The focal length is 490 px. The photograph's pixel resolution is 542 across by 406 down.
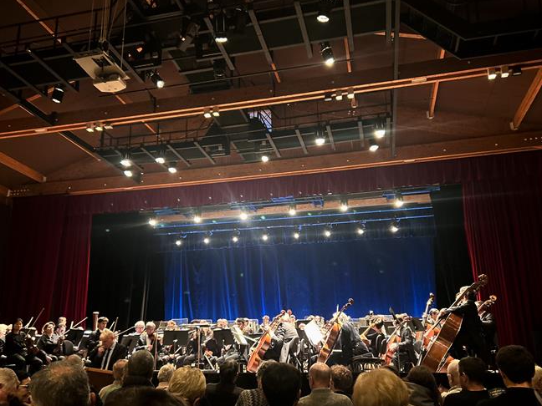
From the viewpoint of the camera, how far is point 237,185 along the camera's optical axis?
461 inches

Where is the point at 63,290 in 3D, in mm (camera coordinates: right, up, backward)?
(-5140, -2169, -11947)

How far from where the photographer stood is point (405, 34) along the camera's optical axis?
796cm

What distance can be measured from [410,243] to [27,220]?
10.6 meters

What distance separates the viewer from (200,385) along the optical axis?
2.88m

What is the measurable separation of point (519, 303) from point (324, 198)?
488cm

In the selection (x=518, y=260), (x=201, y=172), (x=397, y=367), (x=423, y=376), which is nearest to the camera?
(x=423, y=376)

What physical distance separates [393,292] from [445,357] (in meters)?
8.03

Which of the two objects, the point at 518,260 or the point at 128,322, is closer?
the point at 518,260

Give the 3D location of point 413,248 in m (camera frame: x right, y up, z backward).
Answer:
(4.17, -1.34, -14.50)

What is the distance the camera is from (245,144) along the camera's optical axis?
10.0 meters

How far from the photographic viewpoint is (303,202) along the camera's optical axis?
507 inches

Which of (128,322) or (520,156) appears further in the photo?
(128,322)

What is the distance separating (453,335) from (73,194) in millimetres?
9915

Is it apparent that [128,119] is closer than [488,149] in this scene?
Yes

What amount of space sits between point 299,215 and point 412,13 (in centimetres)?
762

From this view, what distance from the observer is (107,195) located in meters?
12.4

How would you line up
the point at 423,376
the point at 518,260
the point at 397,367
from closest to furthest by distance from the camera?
1. the point at 423,376
2. the point at 397,367
3. the point at 518,260

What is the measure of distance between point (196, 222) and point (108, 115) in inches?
243

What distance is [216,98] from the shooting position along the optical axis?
807 cm

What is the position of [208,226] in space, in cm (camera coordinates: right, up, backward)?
(-189, -72, -1481)

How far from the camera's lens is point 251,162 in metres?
11.6

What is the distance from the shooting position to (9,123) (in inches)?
348
